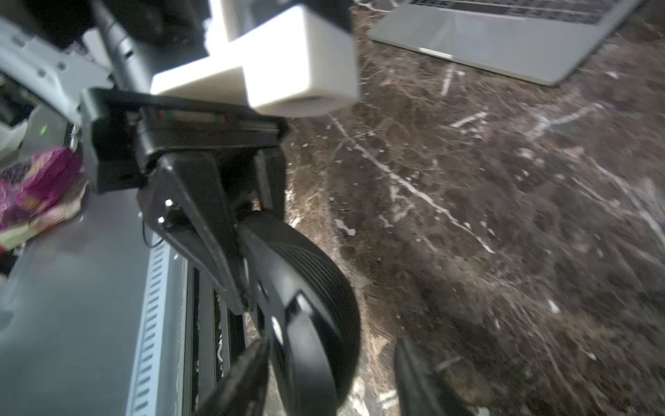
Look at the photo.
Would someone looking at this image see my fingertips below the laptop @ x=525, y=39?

yes

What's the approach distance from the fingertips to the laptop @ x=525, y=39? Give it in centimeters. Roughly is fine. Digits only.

30

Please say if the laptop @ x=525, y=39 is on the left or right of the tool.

right

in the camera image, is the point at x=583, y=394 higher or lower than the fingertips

lower

